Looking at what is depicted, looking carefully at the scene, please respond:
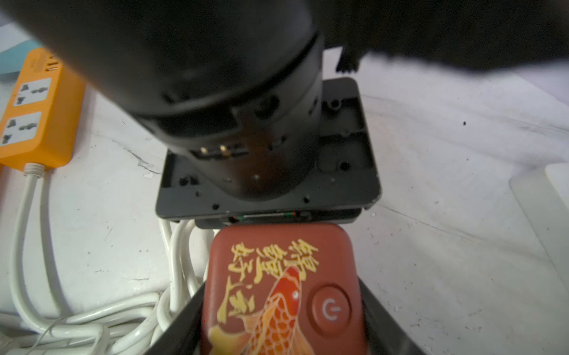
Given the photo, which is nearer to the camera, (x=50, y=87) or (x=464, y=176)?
(x=464, y=176)

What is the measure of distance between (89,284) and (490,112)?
17.80 inches

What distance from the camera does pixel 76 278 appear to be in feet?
0.57

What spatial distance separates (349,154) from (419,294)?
5.98 inches

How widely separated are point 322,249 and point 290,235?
0.01m

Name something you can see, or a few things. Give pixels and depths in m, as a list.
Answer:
- red cube (276, 288): 0.069 m

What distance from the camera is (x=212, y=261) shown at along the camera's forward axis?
75 mm

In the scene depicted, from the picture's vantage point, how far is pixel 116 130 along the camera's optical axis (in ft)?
0.78

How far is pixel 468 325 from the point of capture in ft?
0.51

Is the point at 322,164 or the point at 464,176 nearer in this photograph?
the point at 322,164

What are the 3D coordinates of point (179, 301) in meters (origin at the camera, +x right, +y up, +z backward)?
(-0.071, -0.083, -0.140)

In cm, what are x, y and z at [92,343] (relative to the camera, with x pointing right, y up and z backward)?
(-14.5, -12.1, -15.2)

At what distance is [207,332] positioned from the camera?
0.07 m

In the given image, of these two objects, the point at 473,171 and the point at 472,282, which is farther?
the point at 473,171

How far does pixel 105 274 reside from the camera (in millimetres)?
176

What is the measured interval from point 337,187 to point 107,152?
26.5cm

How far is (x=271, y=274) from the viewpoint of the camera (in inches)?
2.80

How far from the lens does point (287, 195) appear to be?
0.08 metres
